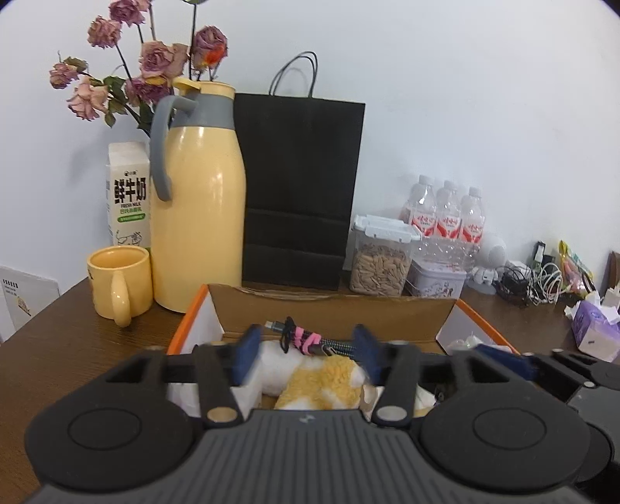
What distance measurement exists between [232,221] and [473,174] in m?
0.53

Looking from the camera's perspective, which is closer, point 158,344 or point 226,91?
point 158,344

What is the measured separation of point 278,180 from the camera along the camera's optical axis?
467 mm

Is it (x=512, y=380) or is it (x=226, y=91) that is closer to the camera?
(x=512, y=380)

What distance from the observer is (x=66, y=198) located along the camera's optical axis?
0.56 meters

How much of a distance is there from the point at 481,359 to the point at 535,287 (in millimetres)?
717

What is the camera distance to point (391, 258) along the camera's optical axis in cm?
48.0

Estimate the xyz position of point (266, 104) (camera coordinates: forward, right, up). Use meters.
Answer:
(0.432, -0.069, 0.258)

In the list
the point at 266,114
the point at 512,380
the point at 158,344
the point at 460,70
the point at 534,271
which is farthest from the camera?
the point at 534,271

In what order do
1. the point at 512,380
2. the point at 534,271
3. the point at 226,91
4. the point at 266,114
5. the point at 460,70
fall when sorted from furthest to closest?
1. the point at 534,271
2. the point at 460,70
3. the point at 266,114
4. the point at 226,91
5. the point at 512,380

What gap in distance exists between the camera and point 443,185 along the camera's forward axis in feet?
1.86

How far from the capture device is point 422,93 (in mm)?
506

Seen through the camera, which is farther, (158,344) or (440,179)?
(440,179)

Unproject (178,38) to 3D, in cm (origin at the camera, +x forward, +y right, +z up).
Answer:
(45.1, -28.5, 48.6)

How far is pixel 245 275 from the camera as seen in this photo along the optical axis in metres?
0.51

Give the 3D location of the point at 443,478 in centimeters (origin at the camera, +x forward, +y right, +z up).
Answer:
(3.8, 2.5, -4.1)

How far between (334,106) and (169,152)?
0.27 m

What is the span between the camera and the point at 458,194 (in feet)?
1.87

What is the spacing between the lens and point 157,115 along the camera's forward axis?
257 millimetres

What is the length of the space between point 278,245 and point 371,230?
158 mm

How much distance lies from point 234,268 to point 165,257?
0.327 ft

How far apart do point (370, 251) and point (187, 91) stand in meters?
0.37

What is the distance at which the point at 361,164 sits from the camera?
1.839 feet
